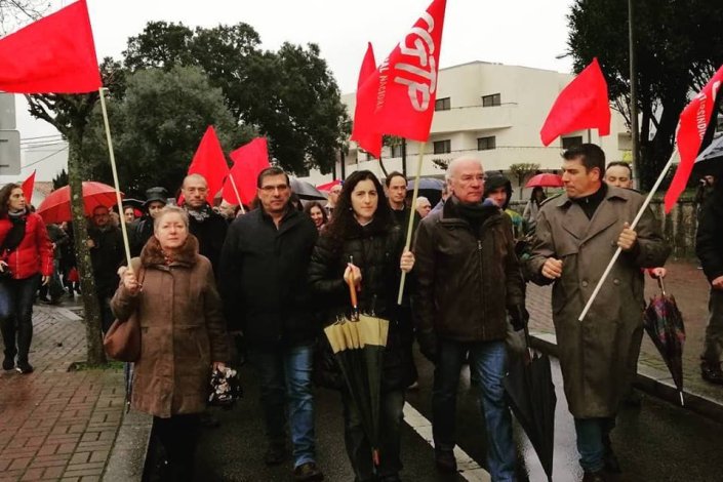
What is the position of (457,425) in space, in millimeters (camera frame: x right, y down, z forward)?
(782, 1494, 5746)

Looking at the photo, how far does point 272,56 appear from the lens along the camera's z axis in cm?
4428

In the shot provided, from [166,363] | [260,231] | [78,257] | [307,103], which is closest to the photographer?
[166,363]

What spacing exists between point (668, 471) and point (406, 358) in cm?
192

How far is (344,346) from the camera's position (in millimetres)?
4066

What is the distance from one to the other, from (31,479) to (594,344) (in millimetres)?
3535

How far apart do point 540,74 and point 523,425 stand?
51.9m

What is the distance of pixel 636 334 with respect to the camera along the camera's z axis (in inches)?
165

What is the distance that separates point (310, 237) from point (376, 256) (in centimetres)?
73

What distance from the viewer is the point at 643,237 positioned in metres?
4.30

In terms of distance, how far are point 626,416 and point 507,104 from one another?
159 ft

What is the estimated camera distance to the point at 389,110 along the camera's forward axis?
435 centimetres

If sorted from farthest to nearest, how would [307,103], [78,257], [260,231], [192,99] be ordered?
[307,103]
[192,99]
[78,257]
[260,231]

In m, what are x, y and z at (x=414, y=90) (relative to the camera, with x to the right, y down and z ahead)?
(0.33, -0.92, 4.34)

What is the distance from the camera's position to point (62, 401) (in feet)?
20.5

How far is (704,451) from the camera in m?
4.91

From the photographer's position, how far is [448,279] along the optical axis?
172 inches

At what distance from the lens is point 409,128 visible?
4.34 meters

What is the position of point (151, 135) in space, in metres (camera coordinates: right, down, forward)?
(-10.87, -5.43, 36.59)

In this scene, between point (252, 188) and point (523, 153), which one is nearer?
point (252, 188)

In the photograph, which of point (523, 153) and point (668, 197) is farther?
point (523, 153)

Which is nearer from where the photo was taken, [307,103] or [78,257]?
[78,257]

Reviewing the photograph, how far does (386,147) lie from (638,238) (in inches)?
2125
